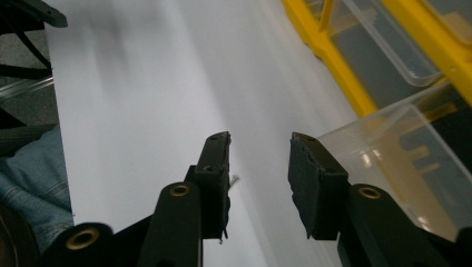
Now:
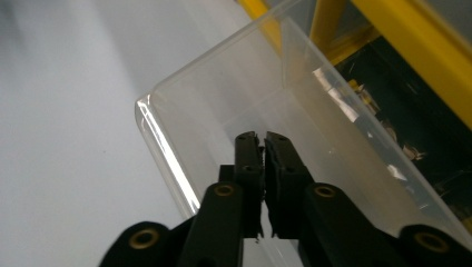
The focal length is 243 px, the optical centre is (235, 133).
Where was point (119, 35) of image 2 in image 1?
[213, 70]
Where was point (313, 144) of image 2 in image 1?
hidden
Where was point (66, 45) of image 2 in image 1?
[163, 70]
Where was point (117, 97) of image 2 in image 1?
[206, 123]
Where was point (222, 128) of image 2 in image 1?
hidden
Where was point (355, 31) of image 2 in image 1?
[435, 109]
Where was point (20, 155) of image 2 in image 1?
[113, 159]
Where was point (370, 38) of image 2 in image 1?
[442, 114]
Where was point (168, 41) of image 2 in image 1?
[256, 83]
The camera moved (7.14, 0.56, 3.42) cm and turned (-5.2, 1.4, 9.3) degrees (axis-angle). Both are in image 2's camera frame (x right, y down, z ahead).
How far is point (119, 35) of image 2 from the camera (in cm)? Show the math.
In image 1: (213, 70)
Lens distortion: small
Corrected for the turn = (213, 70) rotated by (5.2, -1.4, -9.3) degrees = (194, 51)
Disparity in x = 194 - 119 = 75 px
Pixels from centre = 194 - 235 = -41 px
Depth = (focal length * move right - pixels from centre * move ahead) / disparity = (243 * 7.14 - (-41) * 3.42) / 75 = (1735.02 - (-140.22)) / 75 = 1875.24 / 75 = 25.0 cm
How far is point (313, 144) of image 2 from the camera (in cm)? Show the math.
In image 1: hidden, so can't triangulate
Estimated depth ~ 18.6 cm
